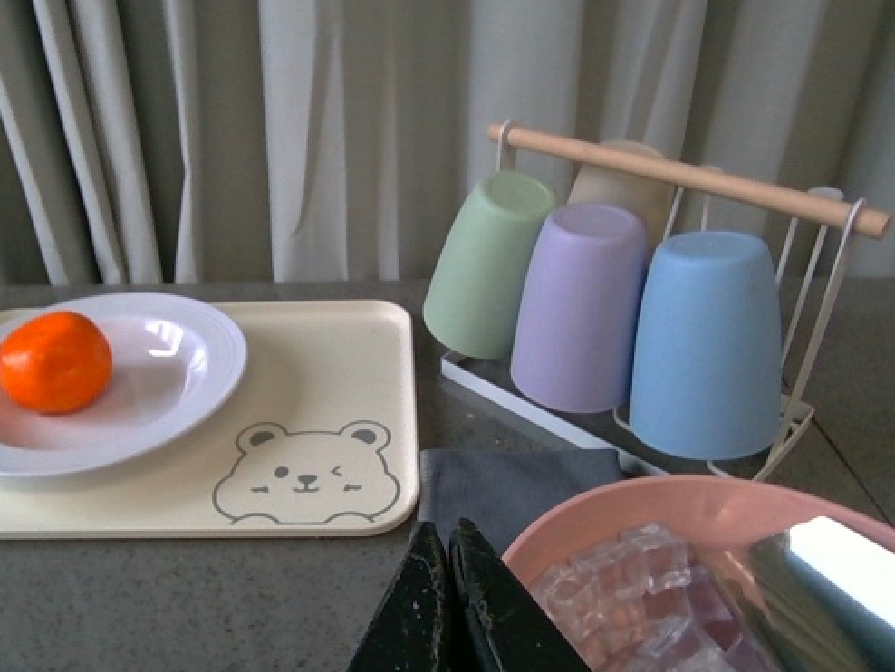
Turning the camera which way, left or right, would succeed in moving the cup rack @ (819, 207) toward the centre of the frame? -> right
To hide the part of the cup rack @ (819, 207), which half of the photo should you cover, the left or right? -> right
